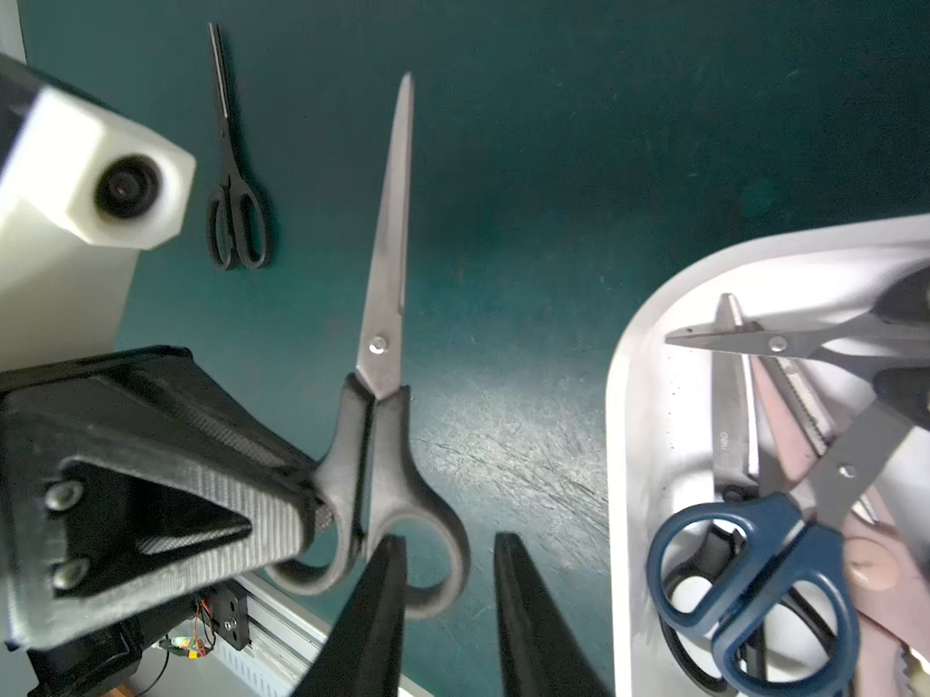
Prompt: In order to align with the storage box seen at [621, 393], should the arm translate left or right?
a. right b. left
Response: a

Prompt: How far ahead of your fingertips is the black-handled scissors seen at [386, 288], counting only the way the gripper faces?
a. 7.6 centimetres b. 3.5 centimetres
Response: b

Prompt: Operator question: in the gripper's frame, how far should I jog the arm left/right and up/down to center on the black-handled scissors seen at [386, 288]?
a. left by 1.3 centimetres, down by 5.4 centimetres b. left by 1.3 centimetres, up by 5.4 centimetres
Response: b

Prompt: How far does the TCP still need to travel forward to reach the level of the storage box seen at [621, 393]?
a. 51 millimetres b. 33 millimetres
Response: a

